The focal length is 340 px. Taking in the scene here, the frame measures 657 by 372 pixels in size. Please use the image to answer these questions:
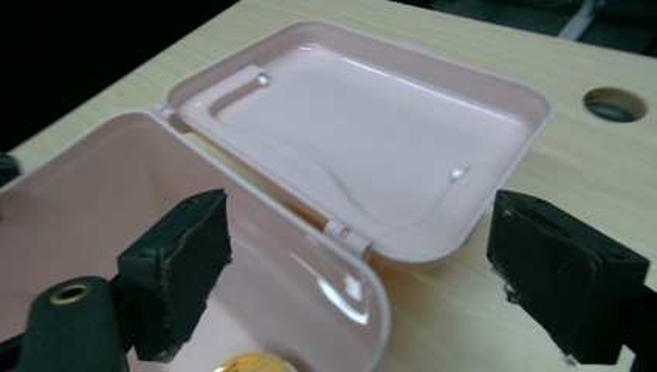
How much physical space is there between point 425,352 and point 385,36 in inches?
14.82

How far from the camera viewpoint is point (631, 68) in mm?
341

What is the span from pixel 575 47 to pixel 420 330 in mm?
362

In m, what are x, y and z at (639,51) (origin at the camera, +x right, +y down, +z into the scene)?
(1.137, -0.488, 1.226)

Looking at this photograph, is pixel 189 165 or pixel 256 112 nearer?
pixel 189 165

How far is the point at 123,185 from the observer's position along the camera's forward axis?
0.232 metres

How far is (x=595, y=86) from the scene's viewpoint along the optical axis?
33.5 centimetres

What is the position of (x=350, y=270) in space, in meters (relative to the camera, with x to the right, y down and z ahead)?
(0.010, 0.036, 0.141)

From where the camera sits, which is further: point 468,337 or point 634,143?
point 634,143

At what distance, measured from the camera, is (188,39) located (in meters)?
0.523

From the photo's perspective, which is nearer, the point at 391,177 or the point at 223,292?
the point at 391,177

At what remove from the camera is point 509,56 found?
0.381 metres

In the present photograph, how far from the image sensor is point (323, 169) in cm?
20.4

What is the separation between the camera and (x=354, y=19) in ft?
1.568

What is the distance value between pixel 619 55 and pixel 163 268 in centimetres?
47.4

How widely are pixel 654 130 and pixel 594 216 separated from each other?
11.4cm

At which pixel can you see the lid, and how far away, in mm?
[364, 148], 228 mm

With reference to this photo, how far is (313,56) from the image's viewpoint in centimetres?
29.1
